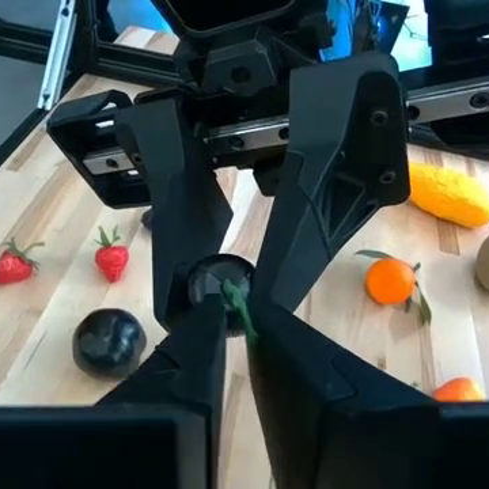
Prompt: For an arm entering from the left edge of the camera's view, which of the small orange @ column 465, row 386 or the dark fruit @ column 109, row 333 is first in line? Answer in JSON.
Response: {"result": "the dark fruit"}

Prompt: Sweeping the dark fruit @ column 109, row 333 closer to the small orange @ column 465, row 386: fingers go on which side of the dark fruit @ column 109, row 333, right or left, in the camera view? Answer in JSON.
Response: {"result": "left"}

